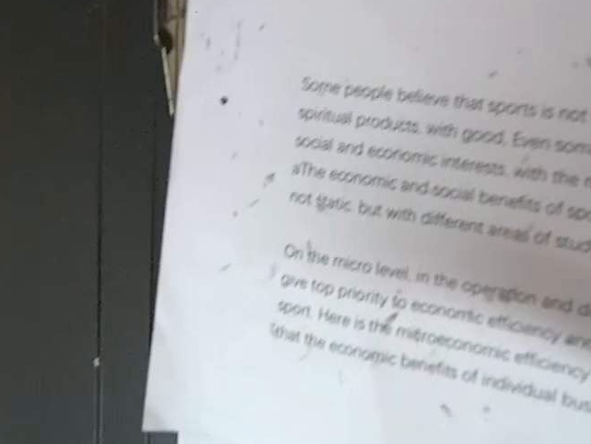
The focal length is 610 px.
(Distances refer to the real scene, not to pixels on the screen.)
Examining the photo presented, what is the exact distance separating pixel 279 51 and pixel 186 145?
0.119 feet

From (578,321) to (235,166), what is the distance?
0.295ft

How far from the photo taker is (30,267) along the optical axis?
198 millimetres

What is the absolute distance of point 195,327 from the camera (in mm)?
173

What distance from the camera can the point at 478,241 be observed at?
13.8 centimetres

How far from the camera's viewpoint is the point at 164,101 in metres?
0.170

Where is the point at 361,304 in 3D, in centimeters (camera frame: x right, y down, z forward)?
(1.6, 1.9, 15.1)

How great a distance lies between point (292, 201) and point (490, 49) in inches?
2.32

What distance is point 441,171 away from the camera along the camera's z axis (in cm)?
13.9

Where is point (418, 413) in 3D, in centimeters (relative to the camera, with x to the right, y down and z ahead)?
(3.0, 4.2, 14.8)

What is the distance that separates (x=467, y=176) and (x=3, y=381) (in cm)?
16.4

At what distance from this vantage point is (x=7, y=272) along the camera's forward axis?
203 mm

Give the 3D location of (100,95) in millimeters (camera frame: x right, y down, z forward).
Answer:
(-57, -35, 179)

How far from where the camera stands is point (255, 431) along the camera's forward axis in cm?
16.8

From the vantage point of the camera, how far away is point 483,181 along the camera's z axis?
0.445 ft

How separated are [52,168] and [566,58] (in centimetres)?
14.8

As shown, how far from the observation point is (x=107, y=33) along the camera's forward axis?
0.175 meters

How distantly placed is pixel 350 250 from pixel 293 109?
0.036m
